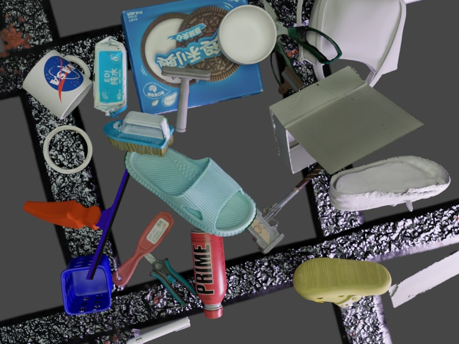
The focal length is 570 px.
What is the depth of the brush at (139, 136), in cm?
105.6
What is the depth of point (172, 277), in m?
1.121
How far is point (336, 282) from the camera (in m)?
1.100
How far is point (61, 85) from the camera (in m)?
1.010
